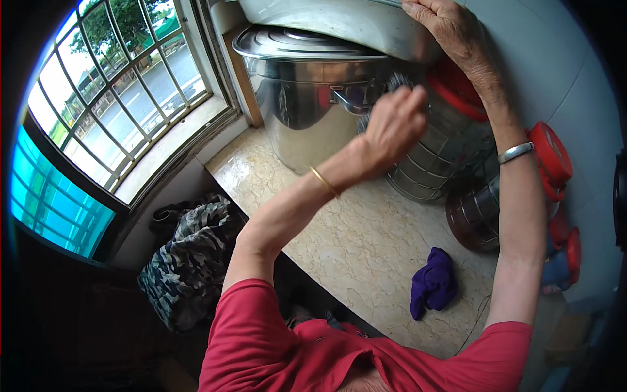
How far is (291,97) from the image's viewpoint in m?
0.403

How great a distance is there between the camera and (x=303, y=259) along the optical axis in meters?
0.510

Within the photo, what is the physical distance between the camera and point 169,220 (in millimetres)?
547

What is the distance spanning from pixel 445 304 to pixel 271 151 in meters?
0.701

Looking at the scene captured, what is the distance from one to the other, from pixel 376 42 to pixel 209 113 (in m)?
0.704

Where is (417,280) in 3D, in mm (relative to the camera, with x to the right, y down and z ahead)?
(253, 213, 461)

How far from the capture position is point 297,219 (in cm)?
26.1

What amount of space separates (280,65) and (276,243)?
0.335 m

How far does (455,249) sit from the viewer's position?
0.505 meters

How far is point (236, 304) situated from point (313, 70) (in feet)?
1.284

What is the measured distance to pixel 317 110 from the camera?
0.446 m

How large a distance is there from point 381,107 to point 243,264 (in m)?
0.265

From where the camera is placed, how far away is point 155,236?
551mm

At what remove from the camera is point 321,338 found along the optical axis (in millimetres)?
250

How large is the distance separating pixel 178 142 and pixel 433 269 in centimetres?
95.4

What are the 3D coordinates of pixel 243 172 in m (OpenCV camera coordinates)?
(-0.259, -0.092, 0.624)

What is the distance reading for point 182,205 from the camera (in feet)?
1.987

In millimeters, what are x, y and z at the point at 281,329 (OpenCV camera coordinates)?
(-51, 162, 212)
